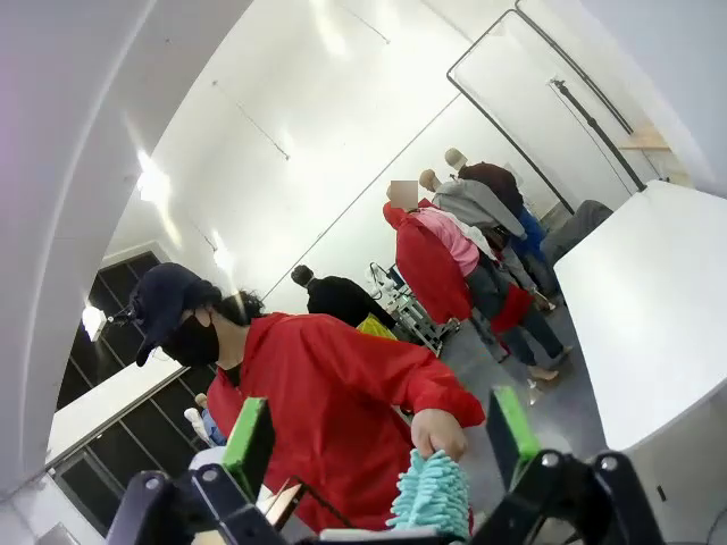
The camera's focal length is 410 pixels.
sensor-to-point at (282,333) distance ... 0.83 m
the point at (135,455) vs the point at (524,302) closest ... The point at (524,302)
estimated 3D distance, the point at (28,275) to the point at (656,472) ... 3.03 m
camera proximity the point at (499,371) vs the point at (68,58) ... The point at (68,58)
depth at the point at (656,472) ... 1.21 m
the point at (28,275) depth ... 1.60 m
